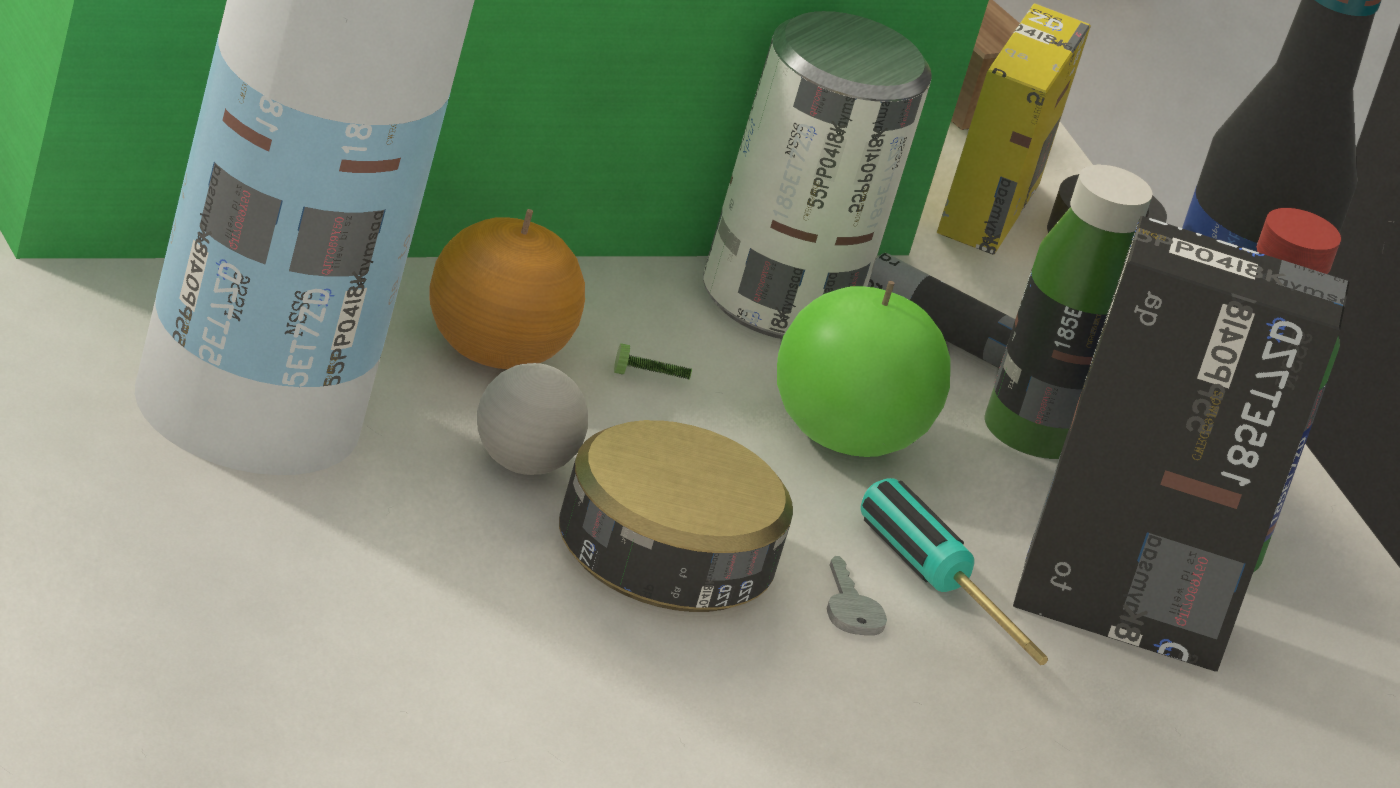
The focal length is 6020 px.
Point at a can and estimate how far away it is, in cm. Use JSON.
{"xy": [675, 516], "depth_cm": 224.6}
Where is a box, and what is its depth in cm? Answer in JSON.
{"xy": [1013, 128], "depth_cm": 252.5}
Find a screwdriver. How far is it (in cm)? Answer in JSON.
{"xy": [931, 548], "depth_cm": 230.8}
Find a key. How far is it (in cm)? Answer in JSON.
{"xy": [853, 605], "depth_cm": 228.5}
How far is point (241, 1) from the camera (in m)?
2.189
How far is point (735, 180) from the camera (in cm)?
243.6
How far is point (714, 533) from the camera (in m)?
2.243
